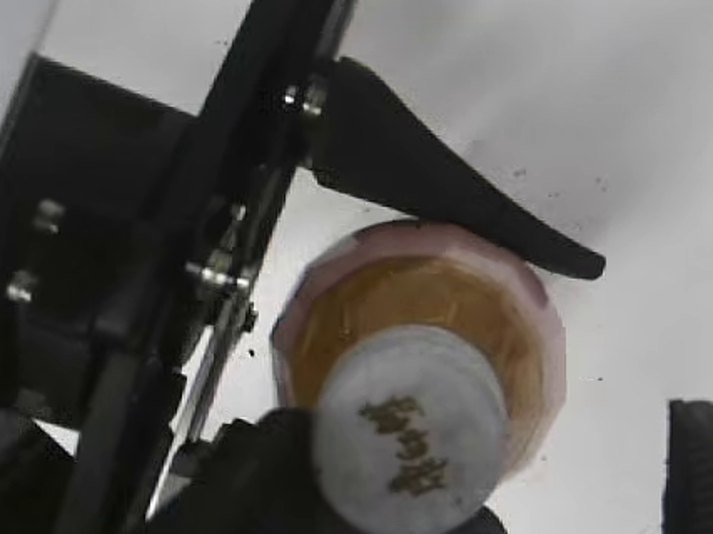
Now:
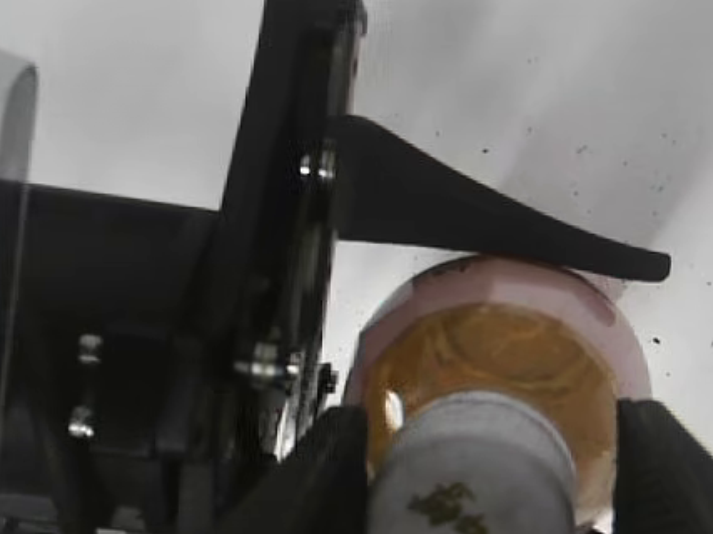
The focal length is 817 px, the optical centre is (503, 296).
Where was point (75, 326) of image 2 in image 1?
[37, 193]
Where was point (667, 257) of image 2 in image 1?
[602, 260]
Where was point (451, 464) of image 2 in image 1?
[408, 378]
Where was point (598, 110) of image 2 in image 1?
[542, 138]
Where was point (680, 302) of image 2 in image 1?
[579, 333]
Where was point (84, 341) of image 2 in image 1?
[43, 206]
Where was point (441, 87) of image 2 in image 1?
[399, 80]
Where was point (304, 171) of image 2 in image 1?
[288, 99]
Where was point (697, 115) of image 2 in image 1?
[629, 164]
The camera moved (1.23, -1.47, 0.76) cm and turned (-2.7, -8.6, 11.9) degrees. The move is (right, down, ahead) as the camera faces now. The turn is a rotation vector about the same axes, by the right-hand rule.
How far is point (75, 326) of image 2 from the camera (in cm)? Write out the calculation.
Same point in image 1: (37, 193)
Lens distortion: small
With the camera's turn undone = (37, 193) rotated by (2.7, 8.6, -11.9) degrees = (172, 242)
Parallax in x = 172 − 75 = 97 px
Pixels from centre = 172 − 503 = -331 px
Depth = (focal length × move right − pixels from centre × move ahead) / parallax = (817 × 1.23 − (-331) × 0.76) / 97 = (1004.91 − (-251.56)) / 97 = 1256.47 / 97 = 13.0 cm
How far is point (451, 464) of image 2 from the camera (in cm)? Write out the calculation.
Same point in image 1: (408, 378)
Lens distortion: small
With the camera's turn undone = (408, 378) rotated by (2.7, 8.6, -11.9) degrees = (545, 344)
Parallax in y = 344 − 464 = -120 px
Pixels from centre = 344 − 296 = 48 px
Depth = (focal length × move down − pixels from centre × move ahead) / parallax = (817 × (-1.47) − 48 × 0.76) / (-120) = (-1200.99 − 36.48) / (-120) = -1237.47 / (-120) = 10.3 cm
